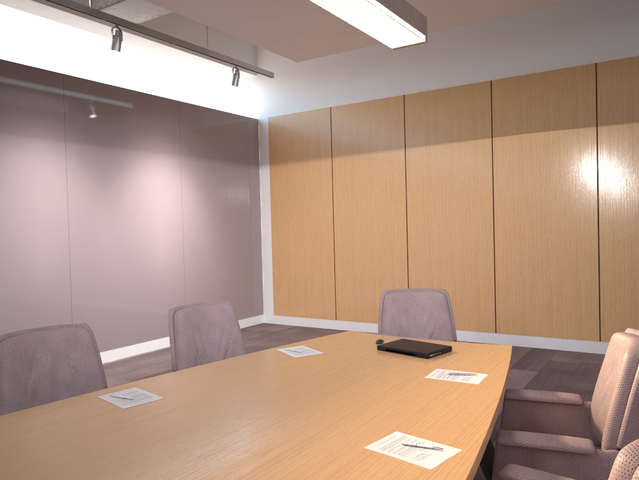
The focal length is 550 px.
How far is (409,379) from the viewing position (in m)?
2.36

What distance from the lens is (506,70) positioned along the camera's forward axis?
6265 millimetres

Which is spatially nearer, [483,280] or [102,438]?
[102,438]

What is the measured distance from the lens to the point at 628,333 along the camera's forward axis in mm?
2267

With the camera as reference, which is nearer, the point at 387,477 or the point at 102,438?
the point at 387,477

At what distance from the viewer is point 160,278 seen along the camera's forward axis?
6.66 m

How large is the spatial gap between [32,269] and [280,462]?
4.65 metres

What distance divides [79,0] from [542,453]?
603 centimetres

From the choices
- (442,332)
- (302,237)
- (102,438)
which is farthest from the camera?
(302,237)

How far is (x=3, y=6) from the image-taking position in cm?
547

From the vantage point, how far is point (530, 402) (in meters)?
2.55

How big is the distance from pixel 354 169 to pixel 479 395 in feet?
18.0

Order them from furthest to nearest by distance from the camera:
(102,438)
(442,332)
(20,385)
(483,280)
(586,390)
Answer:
(483,280), (586,390), (442,332), (20,385), (102,438)

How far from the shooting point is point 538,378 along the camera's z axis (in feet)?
16.3

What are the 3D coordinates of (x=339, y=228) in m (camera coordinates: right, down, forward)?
(0.27, -0.16, 7.53)

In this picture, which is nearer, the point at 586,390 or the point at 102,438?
the point at 102,438

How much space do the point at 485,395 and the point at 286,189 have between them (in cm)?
613

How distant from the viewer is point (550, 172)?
6.04 meters

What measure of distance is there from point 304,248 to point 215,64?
9.25 feet

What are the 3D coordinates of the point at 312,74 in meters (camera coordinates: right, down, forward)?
(-0.09, -2.29, 7.69)

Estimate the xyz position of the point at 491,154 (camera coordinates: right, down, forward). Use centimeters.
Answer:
(198, -98, 638)

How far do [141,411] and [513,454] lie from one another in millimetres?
1379

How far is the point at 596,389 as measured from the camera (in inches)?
93.6
